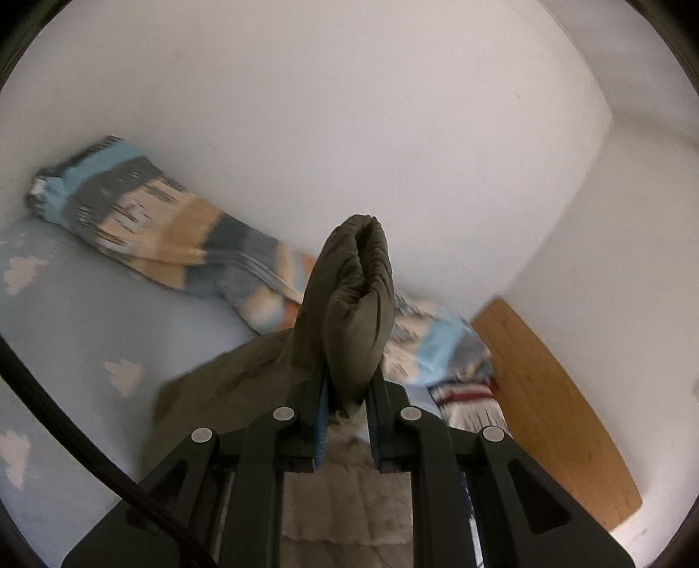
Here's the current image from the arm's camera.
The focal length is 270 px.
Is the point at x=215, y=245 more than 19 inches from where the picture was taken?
Yes.
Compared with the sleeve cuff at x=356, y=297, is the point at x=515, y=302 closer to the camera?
No.
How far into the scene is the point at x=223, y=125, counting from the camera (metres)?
It's 0.804 metres away.
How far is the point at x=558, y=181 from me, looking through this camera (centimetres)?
Roughly 100.7 centimetres.
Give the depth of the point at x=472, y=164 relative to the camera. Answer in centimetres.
95.7 centimetres.
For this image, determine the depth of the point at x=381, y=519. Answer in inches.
About 14.6 inches.
